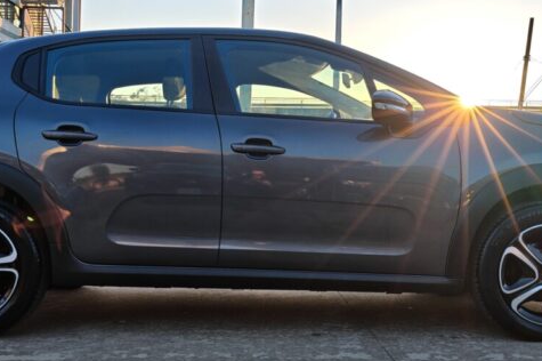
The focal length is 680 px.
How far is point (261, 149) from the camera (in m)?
2.91
